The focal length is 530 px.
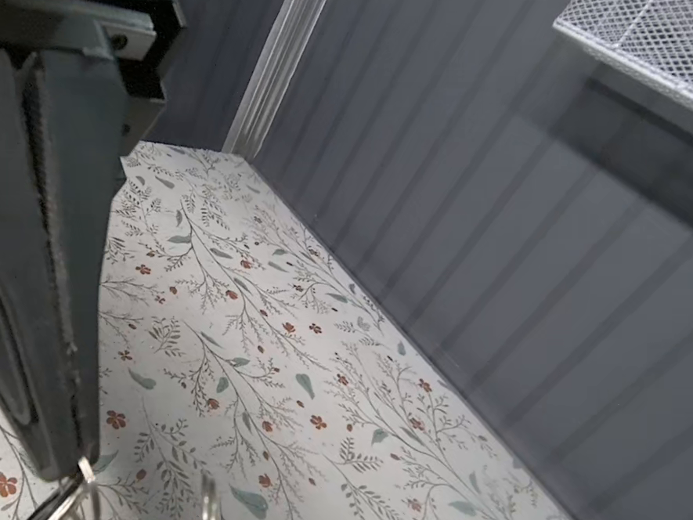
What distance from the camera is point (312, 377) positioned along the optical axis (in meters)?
0.557

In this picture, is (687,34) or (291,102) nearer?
(687,34)

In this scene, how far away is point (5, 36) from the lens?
0.302 ft

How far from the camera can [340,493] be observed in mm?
455

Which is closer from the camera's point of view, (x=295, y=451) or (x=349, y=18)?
(x=295, y=451)

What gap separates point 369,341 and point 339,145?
1.077 feet

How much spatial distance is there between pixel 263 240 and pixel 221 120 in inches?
11.88

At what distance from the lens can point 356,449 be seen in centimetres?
50.9

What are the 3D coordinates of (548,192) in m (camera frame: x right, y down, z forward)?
(0.216, -0.069, 0.675)

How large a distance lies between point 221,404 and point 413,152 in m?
0.462

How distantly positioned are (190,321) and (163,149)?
37.5 centimetres

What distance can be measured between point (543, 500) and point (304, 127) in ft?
1.991

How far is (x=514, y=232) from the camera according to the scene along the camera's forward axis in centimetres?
69.9

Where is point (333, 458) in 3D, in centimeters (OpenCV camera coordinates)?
(-1.6, 17.0, 48.1)

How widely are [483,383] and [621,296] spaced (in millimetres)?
178

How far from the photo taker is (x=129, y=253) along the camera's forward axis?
1.798 ft

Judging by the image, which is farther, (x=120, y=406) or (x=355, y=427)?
(x=355, y=427)

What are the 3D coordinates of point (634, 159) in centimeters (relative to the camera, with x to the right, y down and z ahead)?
(27.6, -9.2, 62.5)

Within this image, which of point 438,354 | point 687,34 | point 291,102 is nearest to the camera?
point 687,34

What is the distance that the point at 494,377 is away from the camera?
710mm

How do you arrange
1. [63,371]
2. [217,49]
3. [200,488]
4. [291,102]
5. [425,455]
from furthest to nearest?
[291,102] → [217,49] → [425,455] → [200,488] → [63,371]

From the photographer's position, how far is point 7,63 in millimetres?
90

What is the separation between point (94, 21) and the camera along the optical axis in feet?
0.360
